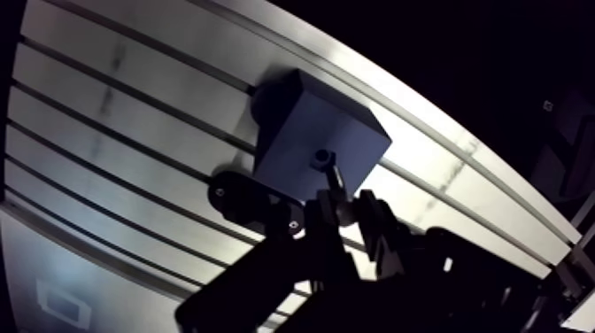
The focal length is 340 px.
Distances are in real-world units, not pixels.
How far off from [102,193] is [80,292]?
0.189m

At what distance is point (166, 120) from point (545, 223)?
1.665 feet

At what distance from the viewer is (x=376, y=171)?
32.4cm

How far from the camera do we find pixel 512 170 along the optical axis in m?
0.326

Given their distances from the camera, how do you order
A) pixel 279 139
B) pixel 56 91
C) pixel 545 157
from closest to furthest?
pixel 279 139
pixel 56 91
pixel 545 157

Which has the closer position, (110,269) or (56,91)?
(56,91)

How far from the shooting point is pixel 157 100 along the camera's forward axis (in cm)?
29.0

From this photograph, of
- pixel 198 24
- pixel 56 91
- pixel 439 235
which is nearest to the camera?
pixel 439 235

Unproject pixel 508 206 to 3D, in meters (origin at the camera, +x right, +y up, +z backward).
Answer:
(0.276, -0.045, -0.351)

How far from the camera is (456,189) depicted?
1.103ft

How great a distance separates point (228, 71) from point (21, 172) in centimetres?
28.7

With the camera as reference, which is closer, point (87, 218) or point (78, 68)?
point (78, 68)

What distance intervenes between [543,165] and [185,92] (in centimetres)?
107.6

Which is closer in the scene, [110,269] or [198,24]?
[198,24]

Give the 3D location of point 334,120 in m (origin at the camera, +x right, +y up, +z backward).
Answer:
(0.033, 0.033, -0.225)

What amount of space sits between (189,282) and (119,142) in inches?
7.90

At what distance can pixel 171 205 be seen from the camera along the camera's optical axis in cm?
34.7

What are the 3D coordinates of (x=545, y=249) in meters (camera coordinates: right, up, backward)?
(0.397, -0.121, -0.394)

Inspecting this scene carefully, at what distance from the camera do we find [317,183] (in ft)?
0.815

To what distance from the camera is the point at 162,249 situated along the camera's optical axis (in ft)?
1.226

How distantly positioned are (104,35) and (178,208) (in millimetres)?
192

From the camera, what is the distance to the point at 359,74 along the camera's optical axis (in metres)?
0.278

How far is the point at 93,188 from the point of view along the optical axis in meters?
0.332
